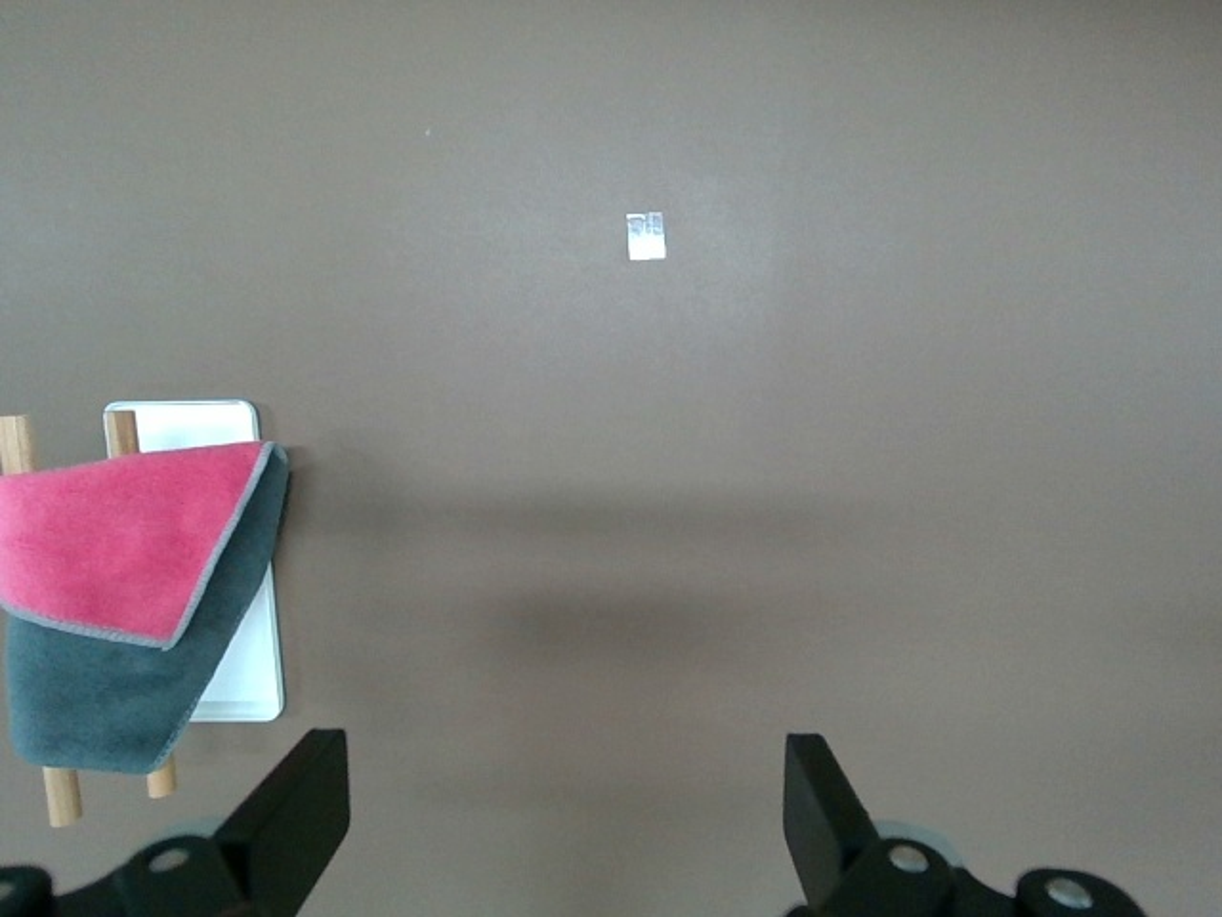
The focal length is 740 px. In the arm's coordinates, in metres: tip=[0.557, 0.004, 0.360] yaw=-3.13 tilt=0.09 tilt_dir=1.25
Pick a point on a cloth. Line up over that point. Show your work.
Cloth: pixel (134, 554)
Going straight down, the gripper lands at: (618, 462)
Error right in the image ~ -0.282 m
Error up in the image ~ -0.032 m
Image right, in the arm's axes = (cos(yaw), sin(yaw)) = (cos(-3.13), sin(-3.13)) = (-1.000, -0.012)
Image up, in the arm's axes = (-sin(yaw), cos(yaw)) = (0.012, -1.000)
Move = error right * image right + error up * image up = -0.282 * (-1.000, -0.012) + (-0.032) * (0.012, -1.000) = (0.282, 0.035) m
Goal = tip + move = (0.557, 0.004) + (0.282, 0.035) = (0.839, 0.039) m
Length of the move = sqrt(0.282**2 + 0.035**2) = 0.284 m
Lined up before moving (within 0.02 m)? 0.284 >= 0.02, so no
